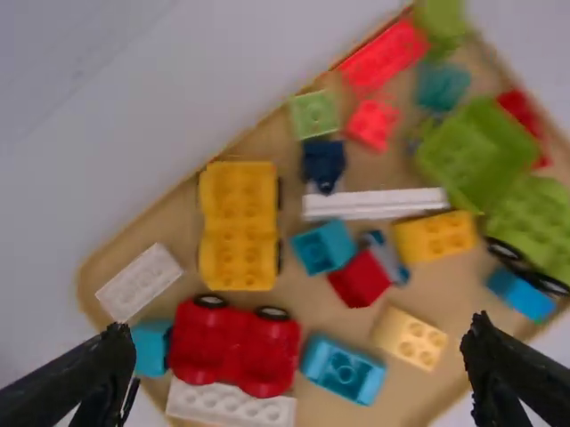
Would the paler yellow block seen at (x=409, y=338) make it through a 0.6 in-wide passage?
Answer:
no
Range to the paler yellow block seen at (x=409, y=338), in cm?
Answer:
26.5 cm
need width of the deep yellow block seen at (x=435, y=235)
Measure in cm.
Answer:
3.3 cm
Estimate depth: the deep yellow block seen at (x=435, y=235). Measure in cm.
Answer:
26.7 cm
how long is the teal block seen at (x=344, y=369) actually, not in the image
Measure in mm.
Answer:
64 mm
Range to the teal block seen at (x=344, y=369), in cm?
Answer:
26.4 cm
